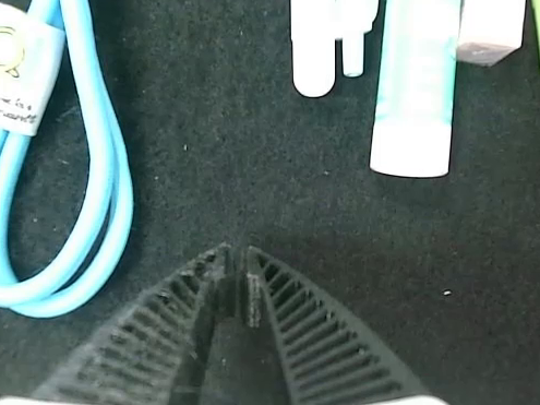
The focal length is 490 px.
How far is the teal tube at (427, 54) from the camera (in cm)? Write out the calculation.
True span ~ 2.0 cm
Opposite edges: (382, 51), (455, 57)
Span in the image = sqrt((455 - 382)**2 + (57 - 51)**2) = 73 px
Depth = focal length * true span / span in the image = 490 * 2.0 / 73 = 13.4 cm
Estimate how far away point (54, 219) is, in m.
0.144
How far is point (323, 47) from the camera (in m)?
0.140
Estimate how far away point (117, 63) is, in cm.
14.8
